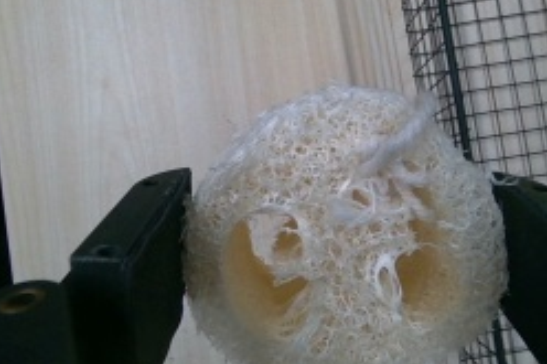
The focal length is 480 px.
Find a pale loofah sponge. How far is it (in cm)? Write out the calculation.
Pixel: (345, 259)
Edge pixels: (209, 338), (465, 160)
Span in pixels = sqrt((465 - 209)^2 + (338 - 160)^2) = 312 px
Physical span: about 5.1 cm
Depth = focal length * physical span / span in pixels = 480 * 5.1 / 312 = 7.8 cm
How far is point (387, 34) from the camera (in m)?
0.274
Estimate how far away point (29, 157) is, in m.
0.281
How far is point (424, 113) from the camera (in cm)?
7.5
